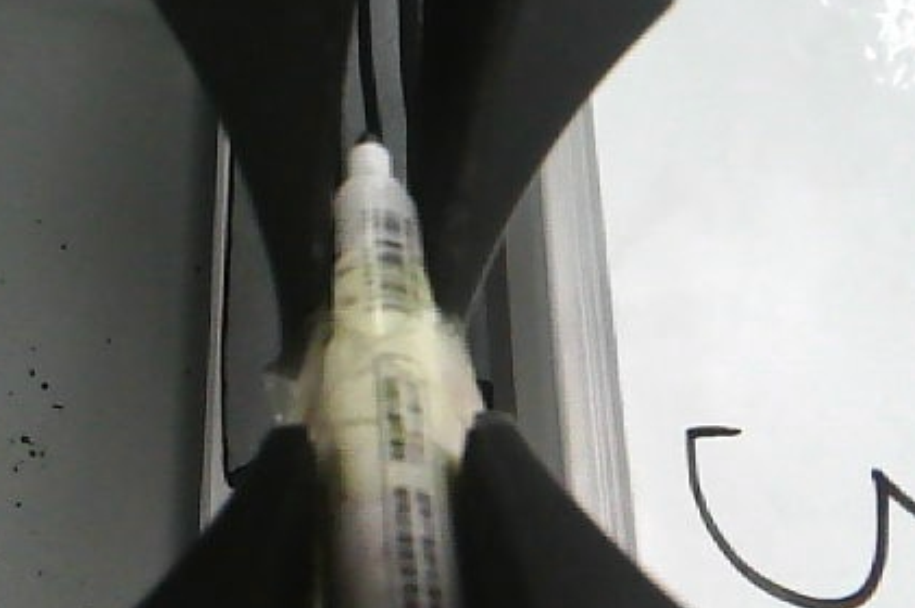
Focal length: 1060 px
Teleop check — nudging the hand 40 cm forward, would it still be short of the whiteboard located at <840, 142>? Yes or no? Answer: No.
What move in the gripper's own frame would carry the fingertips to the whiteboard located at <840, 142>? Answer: Right by 13.2 cm, down by 2.0 cm, forward by 20.1 cm.
